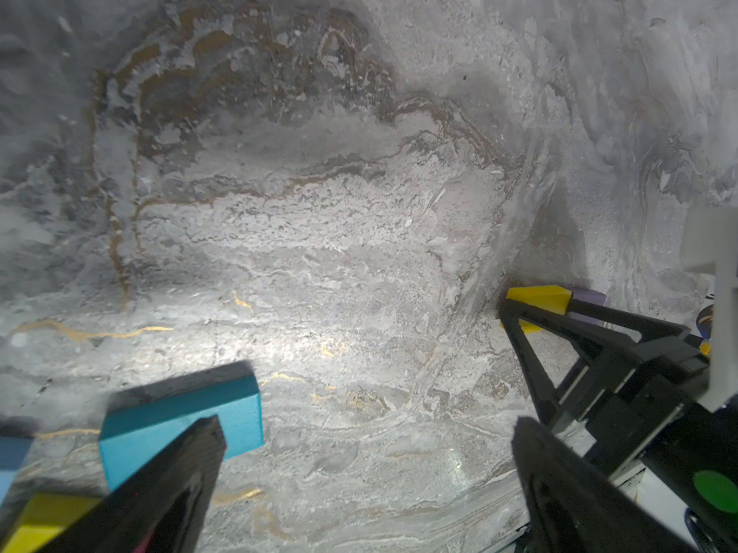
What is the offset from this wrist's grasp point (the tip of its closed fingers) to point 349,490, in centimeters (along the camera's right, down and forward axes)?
(-1.3, 8.9, 11.9)

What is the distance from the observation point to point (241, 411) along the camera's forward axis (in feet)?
0.467

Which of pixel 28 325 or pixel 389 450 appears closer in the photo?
pixel 28 325

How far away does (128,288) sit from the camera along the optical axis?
4.71 inches

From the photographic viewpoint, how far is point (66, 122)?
0.097 meters

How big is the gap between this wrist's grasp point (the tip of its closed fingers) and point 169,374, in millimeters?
96

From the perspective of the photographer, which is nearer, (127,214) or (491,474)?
(127,214)

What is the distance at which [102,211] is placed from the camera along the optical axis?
10.9 cm

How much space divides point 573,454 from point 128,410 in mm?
159

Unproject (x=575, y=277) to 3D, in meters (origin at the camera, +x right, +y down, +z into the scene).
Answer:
(0.187, 0.000, 0.282)

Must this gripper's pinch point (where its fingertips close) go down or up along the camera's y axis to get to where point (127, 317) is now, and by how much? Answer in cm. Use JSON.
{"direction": "up", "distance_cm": 3.1}

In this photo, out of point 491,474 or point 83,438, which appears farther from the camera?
point 491,474

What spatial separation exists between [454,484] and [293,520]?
0.490 feet

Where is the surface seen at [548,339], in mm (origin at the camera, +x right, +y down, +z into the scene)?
(166, 54, 290)

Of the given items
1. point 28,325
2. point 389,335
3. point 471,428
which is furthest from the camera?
point 471,428

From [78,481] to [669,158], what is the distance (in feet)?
1.627

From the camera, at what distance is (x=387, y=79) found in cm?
14.4

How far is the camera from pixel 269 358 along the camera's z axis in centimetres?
15.8

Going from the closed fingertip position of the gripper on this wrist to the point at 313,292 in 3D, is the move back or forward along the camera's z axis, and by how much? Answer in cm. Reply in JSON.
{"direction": "forward", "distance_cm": 6.2}

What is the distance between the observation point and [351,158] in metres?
0.148

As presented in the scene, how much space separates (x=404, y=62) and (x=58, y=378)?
19.1 centimetres

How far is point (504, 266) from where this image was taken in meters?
0.228

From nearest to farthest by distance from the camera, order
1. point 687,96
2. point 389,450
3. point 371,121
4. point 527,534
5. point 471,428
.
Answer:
1. point 371,121
2. point 389,450
3. point 471,428
4. point 687,96
5. point 527,534

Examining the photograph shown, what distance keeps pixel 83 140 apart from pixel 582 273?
1.140 ft

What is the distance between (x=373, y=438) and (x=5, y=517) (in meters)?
0.170

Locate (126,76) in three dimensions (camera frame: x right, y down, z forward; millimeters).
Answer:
(-82, -63, 101)

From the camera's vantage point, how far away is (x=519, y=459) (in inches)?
3.83
